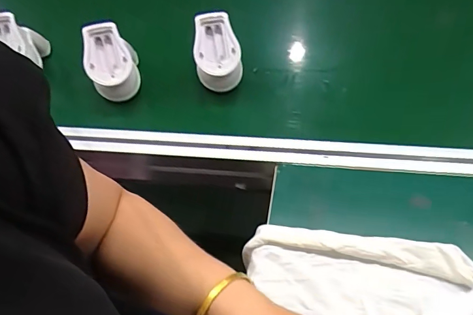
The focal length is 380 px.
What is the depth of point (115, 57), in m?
0.495
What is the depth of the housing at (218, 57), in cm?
52.1
